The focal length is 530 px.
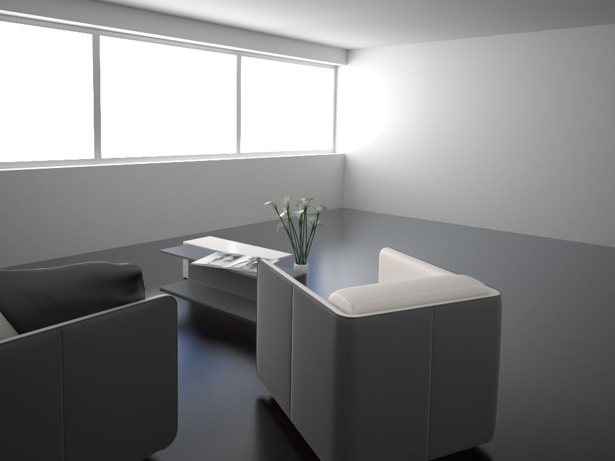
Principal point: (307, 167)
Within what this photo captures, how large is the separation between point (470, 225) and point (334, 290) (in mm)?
3486

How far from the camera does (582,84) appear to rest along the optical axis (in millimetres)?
6115

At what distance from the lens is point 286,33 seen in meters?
6.88

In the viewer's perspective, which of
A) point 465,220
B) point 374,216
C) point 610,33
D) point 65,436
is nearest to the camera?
point 65,436

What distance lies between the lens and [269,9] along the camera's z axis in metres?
5.45

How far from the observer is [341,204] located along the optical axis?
8.44 m

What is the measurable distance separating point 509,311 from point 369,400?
2331 mm

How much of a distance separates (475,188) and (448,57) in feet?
5.96

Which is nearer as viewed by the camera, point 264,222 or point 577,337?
point 577,337

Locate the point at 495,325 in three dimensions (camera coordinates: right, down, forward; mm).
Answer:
(745, 630, 2098)

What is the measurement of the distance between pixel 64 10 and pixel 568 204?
19.2 ft

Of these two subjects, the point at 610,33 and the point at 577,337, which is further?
the point at 610,33

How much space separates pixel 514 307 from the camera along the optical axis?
3.93m

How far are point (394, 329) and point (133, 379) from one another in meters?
0.97

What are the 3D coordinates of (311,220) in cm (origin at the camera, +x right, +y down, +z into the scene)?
(3, 40, 398)

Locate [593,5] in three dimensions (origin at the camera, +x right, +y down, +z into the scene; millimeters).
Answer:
(2706, -1536, 5011)

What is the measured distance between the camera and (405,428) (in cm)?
196

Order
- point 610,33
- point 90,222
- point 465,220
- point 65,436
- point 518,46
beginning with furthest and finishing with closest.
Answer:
point 465,220
point 518,46
point 610,33
point 90,222
point 65,436

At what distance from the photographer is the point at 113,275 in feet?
6.11

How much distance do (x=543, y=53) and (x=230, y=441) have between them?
19.1 feet

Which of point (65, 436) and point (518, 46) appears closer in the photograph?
point (65, 436)

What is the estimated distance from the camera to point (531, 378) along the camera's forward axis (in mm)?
2809

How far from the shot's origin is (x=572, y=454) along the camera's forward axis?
216cm
